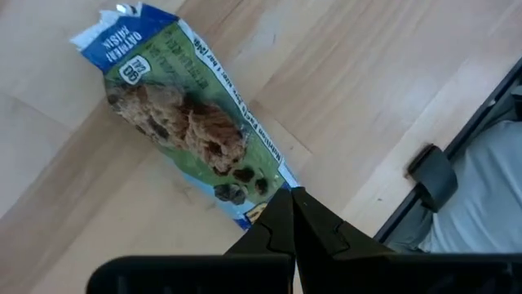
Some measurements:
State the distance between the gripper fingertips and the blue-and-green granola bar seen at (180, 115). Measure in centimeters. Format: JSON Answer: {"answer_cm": 5.4}
